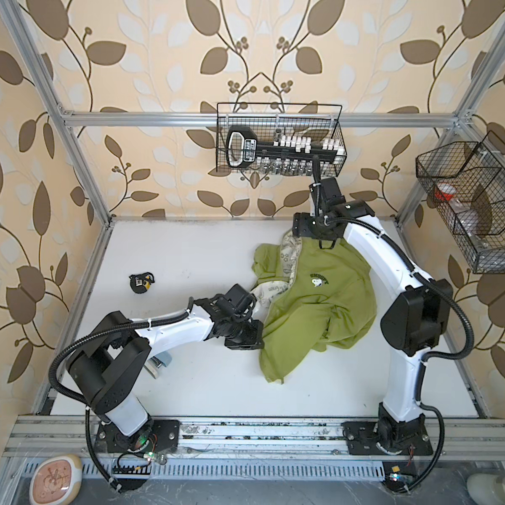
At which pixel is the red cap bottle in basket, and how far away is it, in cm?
(445, 192), 82.2 cm
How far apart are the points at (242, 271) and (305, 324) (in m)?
0.293
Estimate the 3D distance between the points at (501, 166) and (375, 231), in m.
0.452
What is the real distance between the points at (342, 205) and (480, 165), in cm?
47.6
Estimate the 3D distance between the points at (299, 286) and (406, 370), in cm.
42.6
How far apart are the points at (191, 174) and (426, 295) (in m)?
0.818
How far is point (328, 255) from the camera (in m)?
1.014
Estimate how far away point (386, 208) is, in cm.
123.0
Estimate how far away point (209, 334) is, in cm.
63.4
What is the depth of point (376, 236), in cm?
59.6
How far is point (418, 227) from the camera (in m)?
1.177
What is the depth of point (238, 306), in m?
0.717
